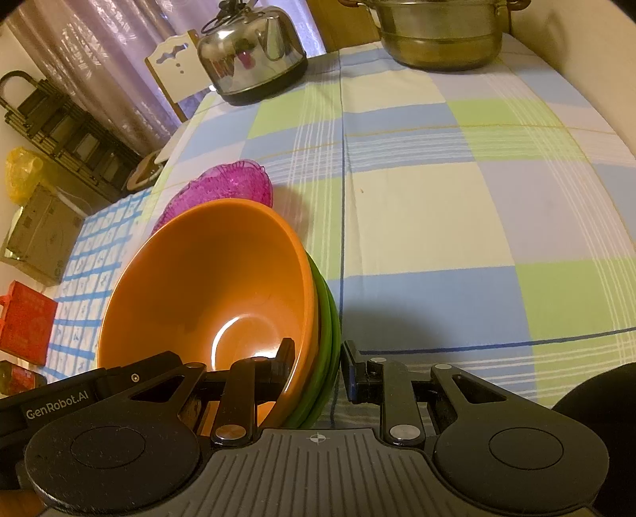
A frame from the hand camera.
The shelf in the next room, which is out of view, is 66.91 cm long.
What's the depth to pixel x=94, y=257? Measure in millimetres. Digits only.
1048
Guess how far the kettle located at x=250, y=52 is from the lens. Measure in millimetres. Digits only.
458
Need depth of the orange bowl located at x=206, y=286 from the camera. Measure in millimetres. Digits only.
182
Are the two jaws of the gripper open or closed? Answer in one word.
Open
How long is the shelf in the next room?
66.91 cm
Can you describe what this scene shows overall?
A black robotic gripper is positioned at a table covered with a checked cloth in pastel colours, with a tilted stack of orange and green bowls in front of it. A purple-pink patterned dish sits behind the bowls, and a shiny kettle and a metal pot stand farther back. Curtains, a chair and a cardboard box can be seen in the background.
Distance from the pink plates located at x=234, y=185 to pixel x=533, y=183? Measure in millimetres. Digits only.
365
